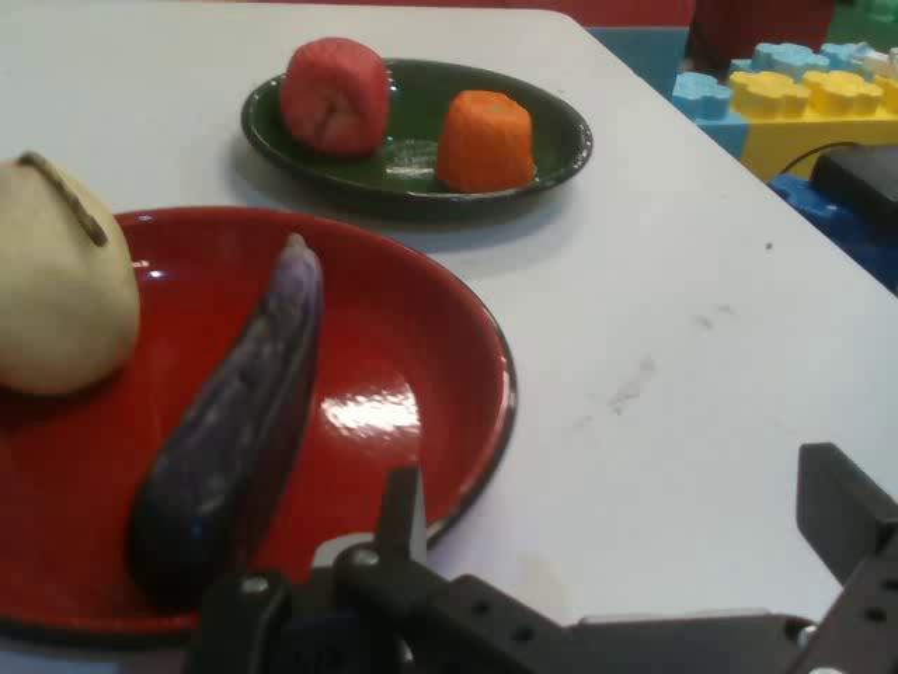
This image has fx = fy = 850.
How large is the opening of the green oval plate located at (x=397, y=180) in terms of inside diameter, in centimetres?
20.4
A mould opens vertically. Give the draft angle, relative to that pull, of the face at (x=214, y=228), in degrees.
34
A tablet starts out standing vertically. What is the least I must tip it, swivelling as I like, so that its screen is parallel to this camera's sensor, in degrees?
36
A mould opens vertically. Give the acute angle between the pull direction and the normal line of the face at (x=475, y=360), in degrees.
61
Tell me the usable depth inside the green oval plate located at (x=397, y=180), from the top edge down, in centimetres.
3.1
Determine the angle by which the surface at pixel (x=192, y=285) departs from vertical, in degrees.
70
